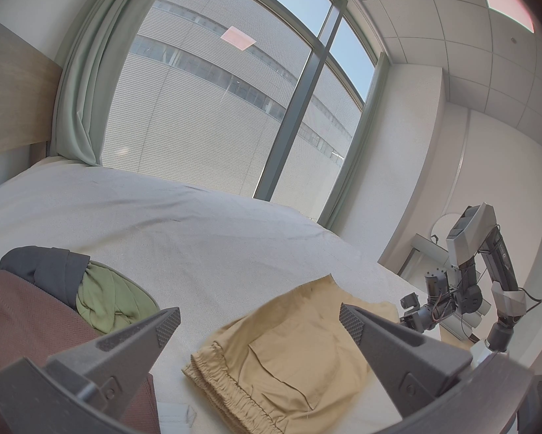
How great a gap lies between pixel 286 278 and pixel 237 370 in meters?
0.302

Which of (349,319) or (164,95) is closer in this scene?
(349,319)

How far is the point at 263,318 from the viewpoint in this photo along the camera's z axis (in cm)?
26.7

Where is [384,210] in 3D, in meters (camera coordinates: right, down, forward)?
(1.320, -0.084, 1.791)

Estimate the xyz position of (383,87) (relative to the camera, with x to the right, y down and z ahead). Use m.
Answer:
(1.527, -1.726, 1.733)

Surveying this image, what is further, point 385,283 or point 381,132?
point 381,132

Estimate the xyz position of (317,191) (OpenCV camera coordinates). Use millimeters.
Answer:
(573, -310, 2054)

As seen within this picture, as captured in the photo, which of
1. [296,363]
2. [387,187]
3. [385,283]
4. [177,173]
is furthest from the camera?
[387,187]

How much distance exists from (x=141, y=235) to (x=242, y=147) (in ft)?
3.824

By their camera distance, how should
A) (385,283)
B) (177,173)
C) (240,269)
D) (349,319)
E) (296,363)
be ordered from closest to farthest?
1. (349,319)
2. (296,363)
3. (240,269)
4. (385,283)
5. (177,173)

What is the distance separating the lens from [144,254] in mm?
298

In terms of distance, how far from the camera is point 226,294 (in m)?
0.309

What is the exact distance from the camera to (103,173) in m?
0.560

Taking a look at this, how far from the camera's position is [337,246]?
1037mm

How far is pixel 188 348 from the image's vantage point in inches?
7.11

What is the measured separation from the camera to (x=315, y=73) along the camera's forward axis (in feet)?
4.128

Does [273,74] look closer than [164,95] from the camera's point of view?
No

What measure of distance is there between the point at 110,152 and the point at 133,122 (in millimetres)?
231

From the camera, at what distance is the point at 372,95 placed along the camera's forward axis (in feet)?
5.686

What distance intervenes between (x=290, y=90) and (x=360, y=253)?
1480 millimetres

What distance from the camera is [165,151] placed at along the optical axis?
980 millimetres

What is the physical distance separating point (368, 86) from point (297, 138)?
1.553 metres

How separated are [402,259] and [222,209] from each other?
2.481m
